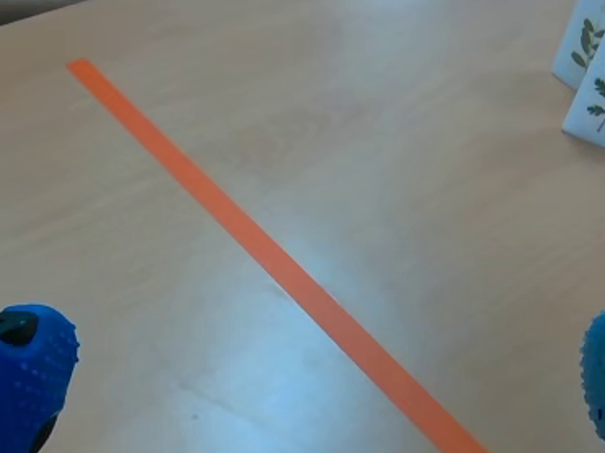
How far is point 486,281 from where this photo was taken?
395 mm

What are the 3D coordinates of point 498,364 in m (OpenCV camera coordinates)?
(0.108, 0.077, 0.352)

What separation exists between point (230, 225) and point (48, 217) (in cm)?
11.9

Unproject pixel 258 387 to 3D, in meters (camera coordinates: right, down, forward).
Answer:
(-0.023, 0.086, 0.334)

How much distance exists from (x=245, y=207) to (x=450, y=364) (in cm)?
16.8

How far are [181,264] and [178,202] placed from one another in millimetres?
54

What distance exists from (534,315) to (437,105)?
0.673 feet

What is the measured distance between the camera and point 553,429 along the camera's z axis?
326 millimetres

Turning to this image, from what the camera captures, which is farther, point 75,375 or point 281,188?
point 281,188

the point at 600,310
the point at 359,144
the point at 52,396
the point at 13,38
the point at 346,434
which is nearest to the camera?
the point at 52,396

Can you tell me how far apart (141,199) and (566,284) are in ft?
0.91

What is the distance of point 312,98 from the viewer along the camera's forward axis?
51.6 centimetres

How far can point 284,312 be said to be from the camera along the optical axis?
370 millimetres

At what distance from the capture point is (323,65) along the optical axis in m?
0.55

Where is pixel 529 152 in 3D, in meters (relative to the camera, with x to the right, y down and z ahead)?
(0.166, -0.053, 0.484)

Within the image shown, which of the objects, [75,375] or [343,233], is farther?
[343,233]

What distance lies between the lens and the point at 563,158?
48.2 centimetres

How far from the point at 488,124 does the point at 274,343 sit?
0.26m

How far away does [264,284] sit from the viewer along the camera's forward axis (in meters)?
0.38

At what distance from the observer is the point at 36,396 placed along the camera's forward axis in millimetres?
97

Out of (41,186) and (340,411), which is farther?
(41,186)

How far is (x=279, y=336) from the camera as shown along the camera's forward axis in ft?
1.17

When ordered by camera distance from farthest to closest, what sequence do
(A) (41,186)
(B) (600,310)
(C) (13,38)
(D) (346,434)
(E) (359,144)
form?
(C) (13,38), (E) (359,144), (A) (41,186), (B) (600,310), (D) (346,434)
